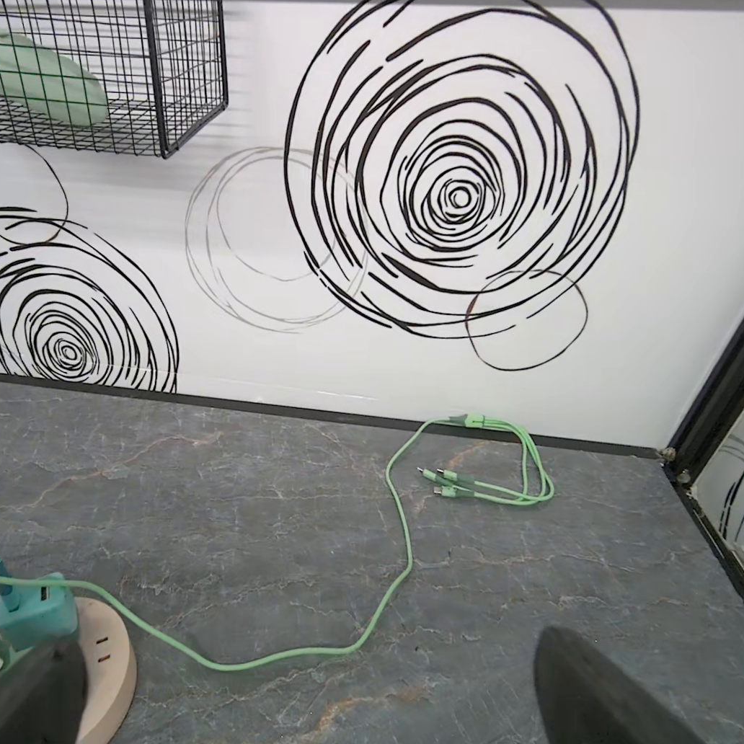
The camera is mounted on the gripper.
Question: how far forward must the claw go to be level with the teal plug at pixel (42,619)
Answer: Around 15.0 cm

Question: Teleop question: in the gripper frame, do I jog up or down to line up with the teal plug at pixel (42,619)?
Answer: Down

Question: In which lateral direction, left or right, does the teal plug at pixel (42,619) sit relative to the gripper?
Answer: Left

